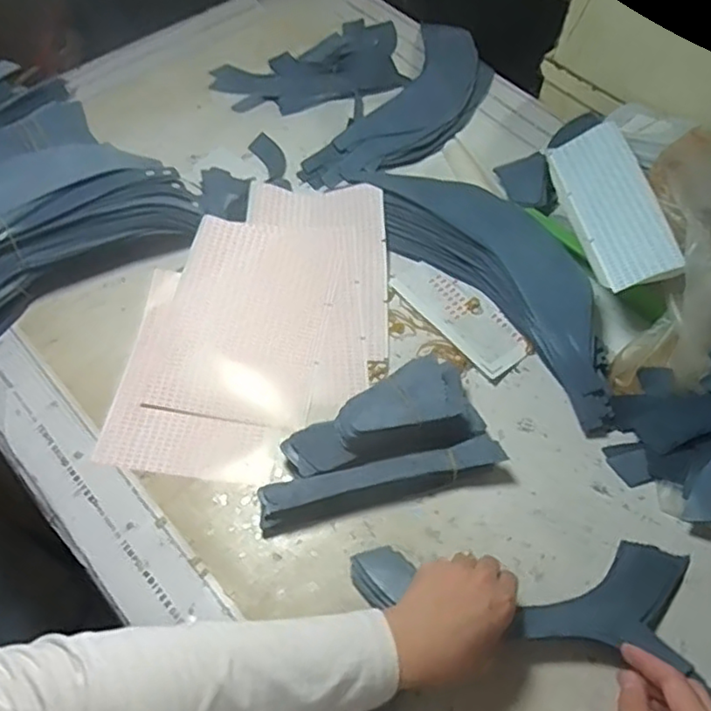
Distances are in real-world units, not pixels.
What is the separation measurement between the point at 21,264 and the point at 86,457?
187 millimetres

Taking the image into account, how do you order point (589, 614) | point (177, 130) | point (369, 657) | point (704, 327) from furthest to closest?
point (177, 130), point (704, 327), point (589, 614), point (369, 657)

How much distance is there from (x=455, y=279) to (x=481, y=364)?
0.107m

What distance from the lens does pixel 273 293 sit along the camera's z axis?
63.1cm

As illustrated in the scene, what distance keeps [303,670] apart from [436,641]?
89 millimetres

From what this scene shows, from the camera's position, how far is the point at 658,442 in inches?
22.03

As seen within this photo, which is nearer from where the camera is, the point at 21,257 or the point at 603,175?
the point at 21,257

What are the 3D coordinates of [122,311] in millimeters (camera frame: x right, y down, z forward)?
(-228, -43, 624)

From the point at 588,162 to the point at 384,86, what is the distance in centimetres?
28.2

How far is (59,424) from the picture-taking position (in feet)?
1.850

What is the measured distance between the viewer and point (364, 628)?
1.288ft

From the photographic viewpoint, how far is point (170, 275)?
627 millimetres

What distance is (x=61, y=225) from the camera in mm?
583

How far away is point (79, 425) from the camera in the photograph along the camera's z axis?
0.566 meters

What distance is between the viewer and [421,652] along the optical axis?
395mm

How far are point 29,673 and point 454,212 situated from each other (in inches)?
20.95

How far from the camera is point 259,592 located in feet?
1.636

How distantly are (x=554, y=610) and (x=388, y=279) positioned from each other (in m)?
0.341

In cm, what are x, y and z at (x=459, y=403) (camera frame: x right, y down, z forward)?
(8.8, 4.0, 53.6)

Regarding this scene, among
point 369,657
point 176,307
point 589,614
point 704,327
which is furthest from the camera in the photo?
point 176,307

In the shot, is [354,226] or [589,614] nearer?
[589,614]

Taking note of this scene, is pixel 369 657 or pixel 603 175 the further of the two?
pixel 603 175

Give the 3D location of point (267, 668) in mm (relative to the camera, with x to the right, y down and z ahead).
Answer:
(-49, 175, 357)
